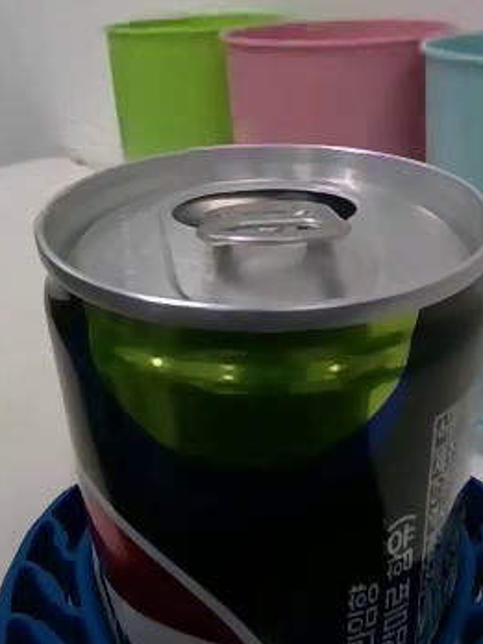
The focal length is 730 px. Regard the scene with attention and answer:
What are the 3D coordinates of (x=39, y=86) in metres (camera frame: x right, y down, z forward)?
(-0.301, -0.352, 1.063)

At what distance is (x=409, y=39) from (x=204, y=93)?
194mm

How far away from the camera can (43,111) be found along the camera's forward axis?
3.547ft

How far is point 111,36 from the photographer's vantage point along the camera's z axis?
57.2cm

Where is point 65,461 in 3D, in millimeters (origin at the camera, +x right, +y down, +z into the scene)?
(-103, 81, 441)

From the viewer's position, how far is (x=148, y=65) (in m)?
0.56

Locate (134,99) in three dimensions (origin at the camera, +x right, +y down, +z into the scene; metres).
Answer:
(-0.088, -0.182, 0.582)

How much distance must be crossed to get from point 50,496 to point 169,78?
1.058 feet

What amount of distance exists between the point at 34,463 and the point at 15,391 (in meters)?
0.09

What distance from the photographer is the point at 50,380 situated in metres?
0.52

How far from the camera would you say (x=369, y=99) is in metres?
0.43

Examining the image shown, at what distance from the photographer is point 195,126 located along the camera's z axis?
0.57 metres

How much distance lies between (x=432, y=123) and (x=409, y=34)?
6.80 inches

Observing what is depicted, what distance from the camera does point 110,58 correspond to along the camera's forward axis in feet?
1.93

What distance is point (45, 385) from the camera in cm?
51.6

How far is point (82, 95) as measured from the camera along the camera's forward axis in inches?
38.40
